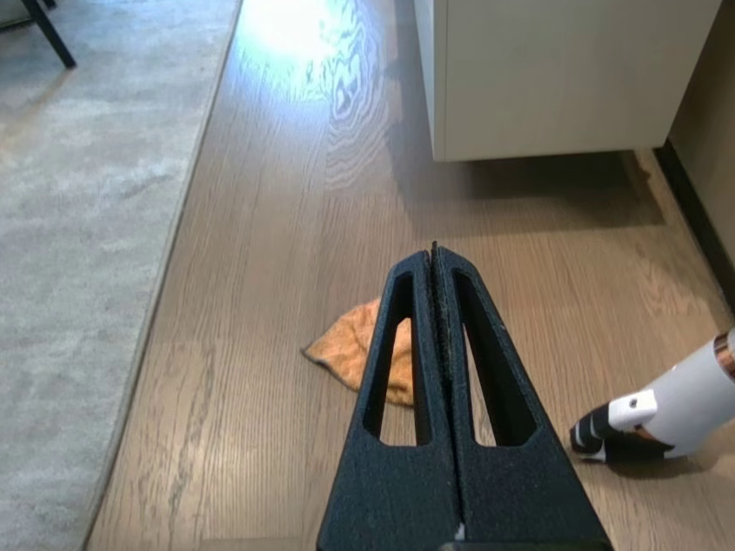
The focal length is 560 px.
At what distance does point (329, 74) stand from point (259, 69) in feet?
0.562

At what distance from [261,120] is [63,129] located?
0.441 meters

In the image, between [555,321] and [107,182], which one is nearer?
[555,321]

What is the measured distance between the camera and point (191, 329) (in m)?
0.890

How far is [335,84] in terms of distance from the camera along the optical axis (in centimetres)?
129.0

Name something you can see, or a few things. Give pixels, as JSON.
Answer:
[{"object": "cloth", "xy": [355, 349]}]

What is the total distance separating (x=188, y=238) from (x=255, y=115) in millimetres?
365

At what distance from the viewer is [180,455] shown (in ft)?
2.493

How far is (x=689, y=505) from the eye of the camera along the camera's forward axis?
65.2cm

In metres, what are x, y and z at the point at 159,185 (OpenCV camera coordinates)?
(-0.405, -0.175, 1.105)

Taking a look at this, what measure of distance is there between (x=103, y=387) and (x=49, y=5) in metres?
1.332

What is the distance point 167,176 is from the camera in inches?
44.16

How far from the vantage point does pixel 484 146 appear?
0.900m

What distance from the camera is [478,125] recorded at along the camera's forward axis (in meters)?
0.870

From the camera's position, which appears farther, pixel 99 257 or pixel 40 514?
pixel 99 257

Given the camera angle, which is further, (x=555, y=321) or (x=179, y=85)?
(x=179, y=85)

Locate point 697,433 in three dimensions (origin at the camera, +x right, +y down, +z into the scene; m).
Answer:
(0.360, 0.172, 0.590)

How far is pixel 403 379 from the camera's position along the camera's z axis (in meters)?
0.756
